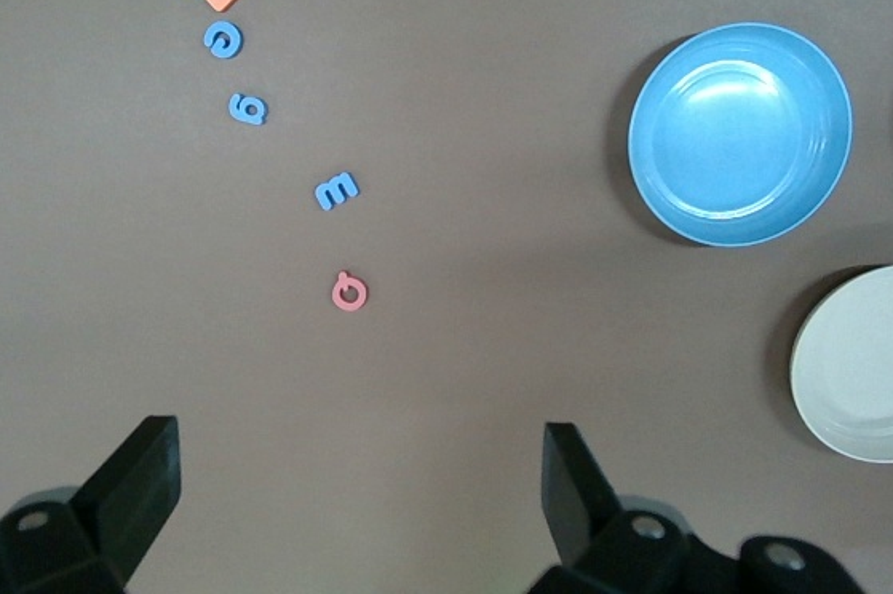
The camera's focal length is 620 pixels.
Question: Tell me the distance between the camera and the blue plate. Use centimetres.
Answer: Close to 56.3 cm.

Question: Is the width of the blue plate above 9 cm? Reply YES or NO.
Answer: YES

